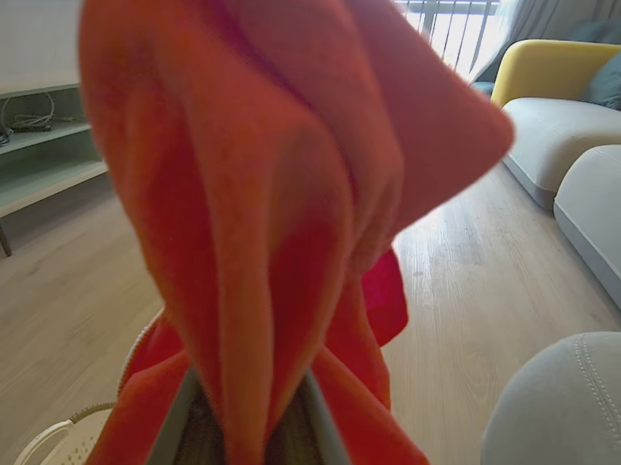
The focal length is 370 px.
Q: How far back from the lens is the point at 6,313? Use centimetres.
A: 87.3 centimetres.
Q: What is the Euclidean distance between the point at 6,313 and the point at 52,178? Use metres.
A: 0.604 metres.
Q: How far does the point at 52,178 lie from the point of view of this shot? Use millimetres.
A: 1270 millimetres.
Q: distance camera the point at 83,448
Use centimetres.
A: 48.1 centimetres.
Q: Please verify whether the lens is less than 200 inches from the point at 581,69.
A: Yes.
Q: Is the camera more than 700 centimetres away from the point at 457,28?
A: No.
